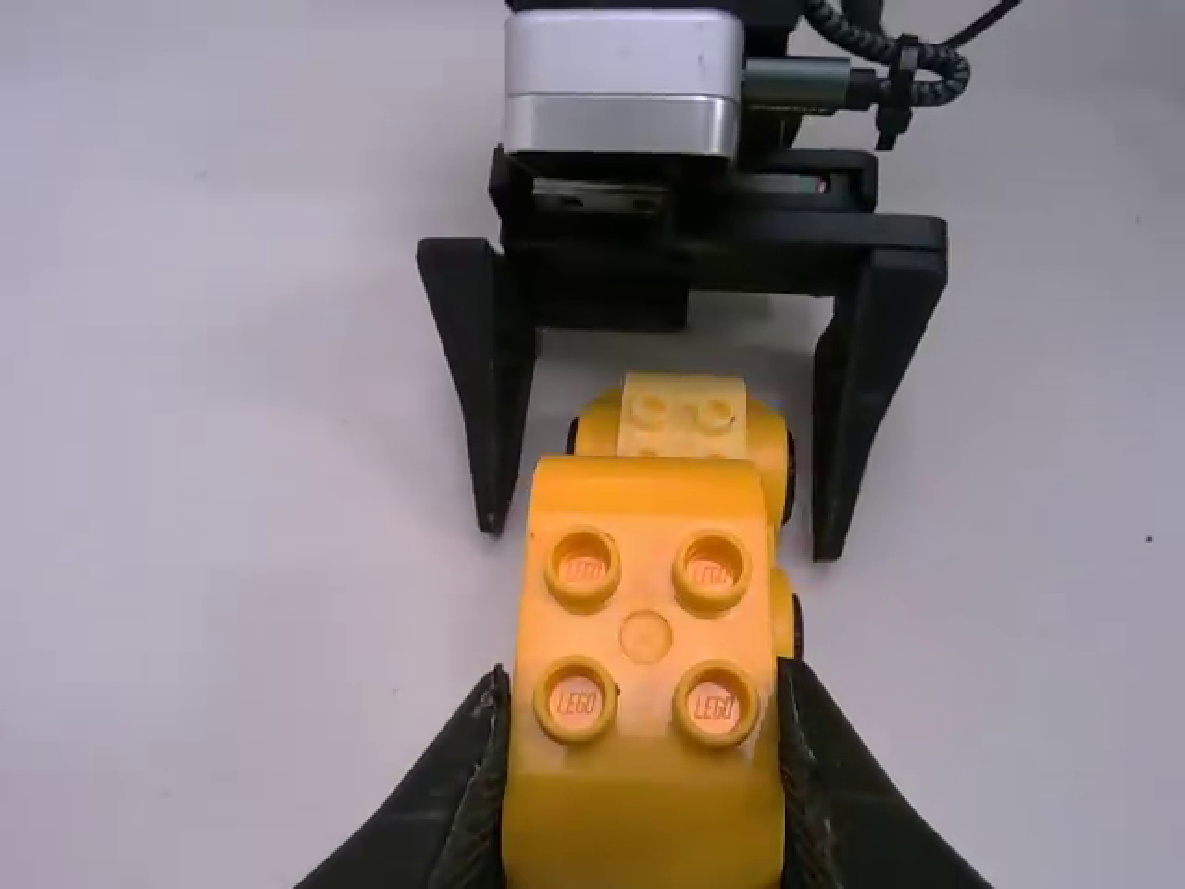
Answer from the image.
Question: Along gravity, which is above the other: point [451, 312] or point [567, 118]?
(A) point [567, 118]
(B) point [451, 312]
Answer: (A) point [567, 118]

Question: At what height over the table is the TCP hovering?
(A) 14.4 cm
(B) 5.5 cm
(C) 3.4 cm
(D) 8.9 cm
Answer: (D) 8.9 cm

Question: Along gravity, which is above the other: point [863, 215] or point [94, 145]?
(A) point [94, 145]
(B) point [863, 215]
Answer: (B) point [863, 215]

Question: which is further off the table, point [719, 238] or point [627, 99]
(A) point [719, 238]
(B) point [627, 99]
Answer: (B) point [627, 99]

